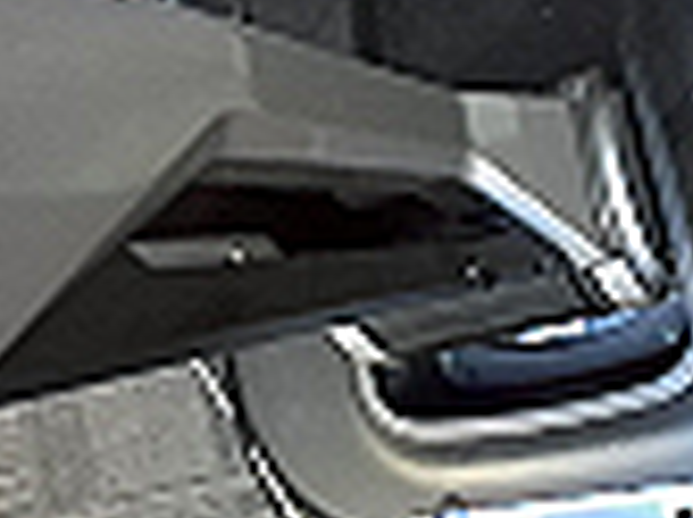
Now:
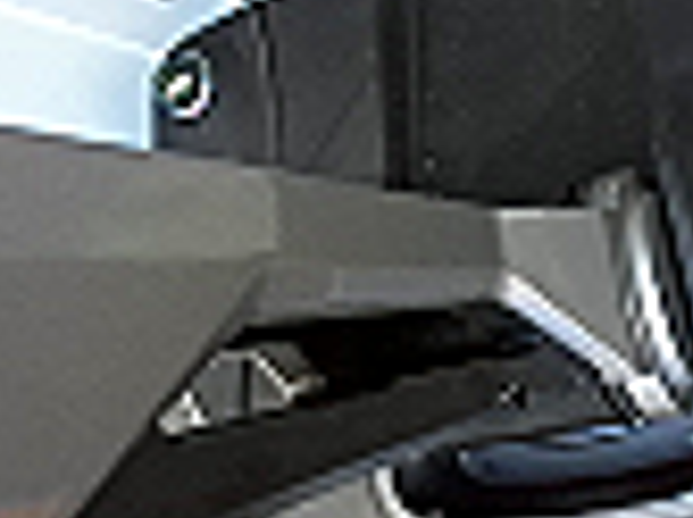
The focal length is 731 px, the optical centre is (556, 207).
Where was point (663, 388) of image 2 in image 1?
[630, 273]
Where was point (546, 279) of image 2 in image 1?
[513, 163]
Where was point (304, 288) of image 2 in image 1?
[265, 139]
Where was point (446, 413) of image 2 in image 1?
[414, 278]
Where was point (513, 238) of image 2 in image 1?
[479, 121]
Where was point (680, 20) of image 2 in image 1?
out of view
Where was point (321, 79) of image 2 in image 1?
out of view
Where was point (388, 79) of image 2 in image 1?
out of view
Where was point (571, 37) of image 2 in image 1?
out of view
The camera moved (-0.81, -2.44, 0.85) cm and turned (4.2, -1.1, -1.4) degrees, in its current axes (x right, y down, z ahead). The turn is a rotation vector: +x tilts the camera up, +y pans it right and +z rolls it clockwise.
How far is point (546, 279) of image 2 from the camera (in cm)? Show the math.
In image 1: (513, 163)
Lens distortion: small
Corrected for the turn = (513, 163) rotated by (-4.2, 1.1, 1.4) degrees = (528, 216)
Parallax in y = 216 - 279 = -63 px
Pixels from centre = 216 - 207 = 9 px
Depth = (focal length · move down - pixels from centre · move ahead) / parallax = (731 · (-2.44) - 9 · 0.85) / (-63) = (-1783.64 - 7.65) / (-63) = -1791.29 / (-63) = 28.4 cm
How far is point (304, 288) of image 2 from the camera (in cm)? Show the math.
In image 1: (265, 139)
Lens distortion: small
Corrected for the turn = (265, 139) rotated by (-4.2, 1.1, 1.4) degrees = (283, 186)
Parallax in y = 186 - 288 = -102 px
Pixels from centre = 186 - 207 = -21 px
Depth = (focal length · move down - pixels from centre · move ahead) / parallax = (731 · (-2.44) - (-21) · 0.85) / (-102) = (-1783.64 - (-17.85)) / (-102) = -1765.79 / (-102) = 17.3 cm
